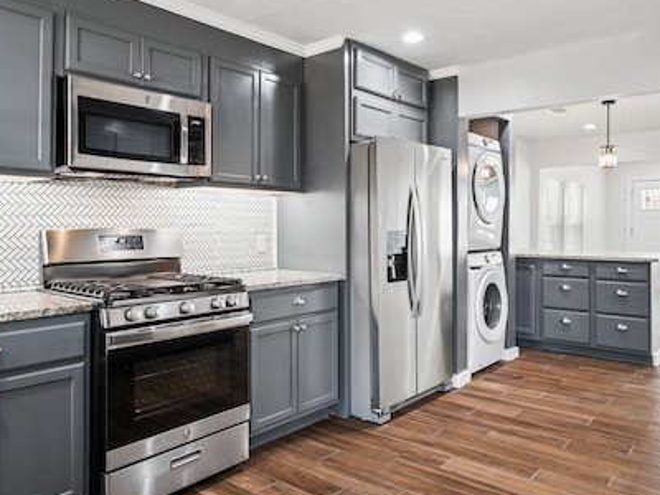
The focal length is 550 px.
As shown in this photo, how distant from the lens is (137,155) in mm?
2697

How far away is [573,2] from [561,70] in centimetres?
85

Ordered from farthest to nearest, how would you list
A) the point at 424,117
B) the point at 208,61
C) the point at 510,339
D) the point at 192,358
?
the point at 510,339 → the point at 424,117 → the point at 208,61 → the point at 192,358

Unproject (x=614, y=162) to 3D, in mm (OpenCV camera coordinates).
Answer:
(3070, -917, 5904)

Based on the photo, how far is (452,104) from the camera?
421cm

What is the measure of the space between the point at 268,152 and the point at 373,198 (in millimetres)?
723

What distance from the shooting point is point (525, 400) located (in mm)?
3890

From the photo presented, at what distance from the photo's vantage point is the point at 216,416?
267 centimetres

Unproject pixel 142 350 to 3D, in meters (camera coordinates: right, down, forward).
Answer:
(-0.80, 0.44, 2.33)

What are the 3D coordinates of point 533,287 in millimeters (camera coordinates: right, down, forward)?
(1998, 397, 5361)

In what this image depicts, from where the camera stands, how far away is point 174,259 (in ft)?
10.5

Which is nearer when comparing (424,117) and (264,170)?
(264,170)

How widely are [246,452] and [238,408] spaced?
0.25 m

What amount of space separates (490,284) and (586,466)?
6.65 ft

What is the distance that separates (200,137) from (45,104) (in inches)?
30.8

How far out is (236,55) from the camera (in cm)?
324

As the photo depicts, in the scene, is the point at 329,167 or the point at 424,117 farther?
the point at 424,117

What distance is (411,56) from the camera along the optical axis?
3.91 meters

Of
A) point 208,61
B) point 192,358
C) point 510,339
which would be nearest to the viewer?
point 192,358

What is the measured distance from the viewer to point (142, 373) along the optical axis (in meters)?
2.35

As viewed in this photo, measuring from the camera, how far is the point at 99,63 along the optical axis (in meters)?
2.59

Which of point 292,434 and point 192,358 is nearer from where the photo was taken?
point 192,358

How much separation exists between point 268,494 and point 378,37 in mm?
2726
